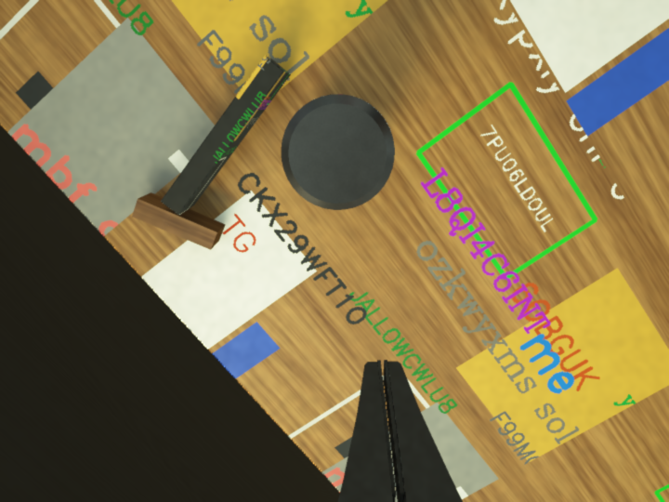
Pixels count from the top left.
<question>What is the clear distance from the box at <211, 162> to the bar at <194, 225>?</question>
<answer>0.4 cm</answer>
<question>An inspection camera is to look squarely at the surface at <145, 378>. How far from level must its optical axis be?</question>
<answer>0°</answer>
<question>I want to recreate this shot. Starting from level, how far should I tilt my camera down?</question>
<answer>73°</answer>
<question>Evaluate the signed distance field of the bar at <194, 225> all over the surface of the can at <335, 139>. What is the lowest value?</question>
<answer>8.5 cm</answer>
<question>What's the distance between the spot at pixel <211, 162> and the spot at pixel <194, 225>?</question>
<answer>5.2 cm</answer>
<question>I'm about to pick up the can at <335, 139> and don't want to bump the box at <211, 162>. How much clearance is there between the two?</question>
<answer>2.8 cm</answer>
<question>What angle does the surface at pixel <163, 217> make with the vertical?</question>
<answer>90°</answer>
